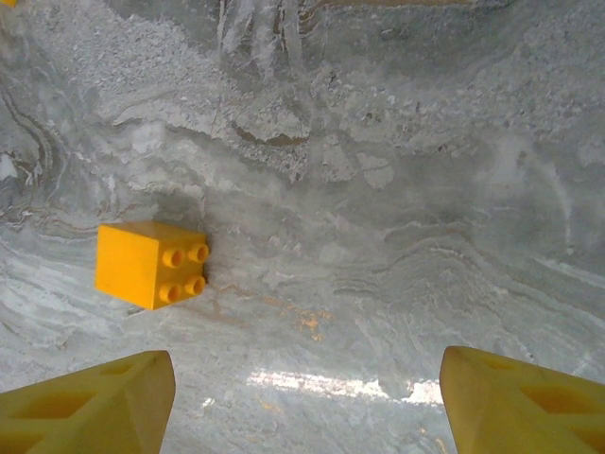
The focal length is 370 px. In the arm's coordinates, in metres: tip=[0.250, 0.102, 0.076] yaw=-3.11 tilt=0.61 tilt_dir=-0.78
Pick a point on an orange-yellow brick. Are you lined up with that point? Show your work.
Orange-yellow brick: at (151, 265)
Where the gripper would land, going straight down: (373, 311)
Error right in the image ≈ -0.086 m
Error up in the image ≈ 0.020 m
Image right, in the arm's axes = (cos(yaw), sin(yaw)) = (cos(-3.11), sin(-3.11)) = (-1.000, -0.032)
Image up, in the arm's axes = (-sin(yaw), cos(yaw)) = (0.032, -1.000)
Move = error right × image right + error up × image up = -0.086 × (-1.000, -0.032) + 0.020 × (0.032, -1.000) = (0.087, -0.017) m
Target = tip + move = (0.250, 0.102) + (0.087, -0.017) = (0.337, 0.085) m
Length of the move = √(0.087² + (-0.017)²) = 0.089 m
Lined up (within 0.02 m)? 0.089 ≥ 0.02, so no
